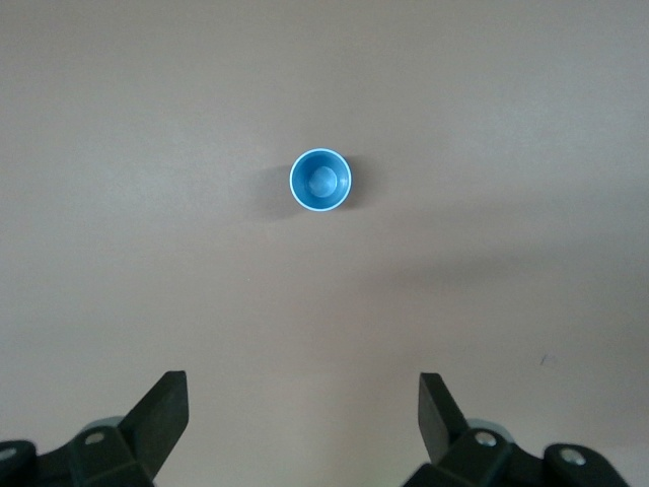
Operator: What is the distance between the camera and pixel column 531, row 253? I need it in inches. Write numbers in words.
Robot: Twenty-four inches.
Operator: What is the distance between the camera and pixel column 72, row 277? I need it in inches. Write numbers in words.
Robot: Twenty-four inches.
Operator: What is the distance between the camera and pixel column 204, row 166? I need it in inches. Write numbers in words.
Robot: Twenty-three inches.
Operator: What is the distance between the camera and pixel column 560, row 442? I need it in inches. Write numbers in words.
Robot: Twenty-six inches.
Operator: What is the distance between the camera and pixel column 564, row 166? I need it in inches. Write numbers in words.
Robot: Twenty-four inches.
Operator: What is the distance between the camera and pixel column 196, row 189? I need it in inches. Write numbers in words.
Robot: Twenty-four inches.
